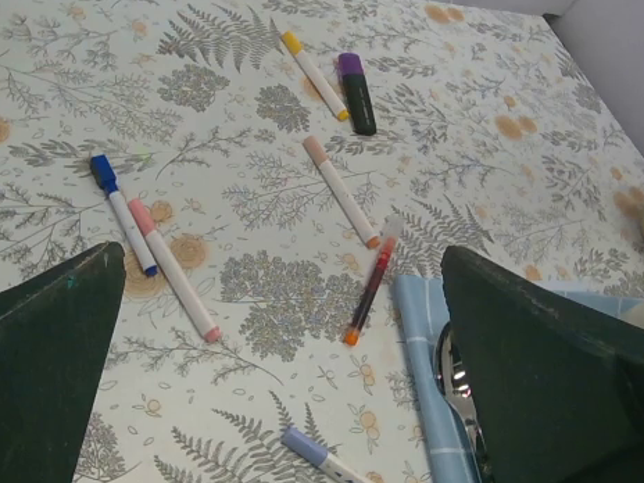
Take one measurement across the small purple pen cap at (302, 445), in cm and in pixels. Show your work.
True size ~ 3.2 cm
Edges: (284, 433), (324, 460)
Size in pixels = sqrt((324 - 284)**2 + (460 - 433)**2) = 48 px
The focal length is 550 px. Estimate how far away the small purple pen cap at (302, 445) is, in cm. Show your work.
Distance = focal length * true size / size in pixels = 550 * 3.2 / 48 = 36.7 cm
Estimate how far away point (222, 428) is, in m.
0.357
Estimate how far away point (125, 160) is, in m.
0.441
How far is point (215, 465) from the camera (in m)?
0.343
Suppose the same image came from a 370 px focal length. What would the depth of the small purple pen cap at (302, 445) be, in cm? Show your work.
Distance = focal length * true size / size in pixels = 370 * 3.2 / 48 = 24.7 cm
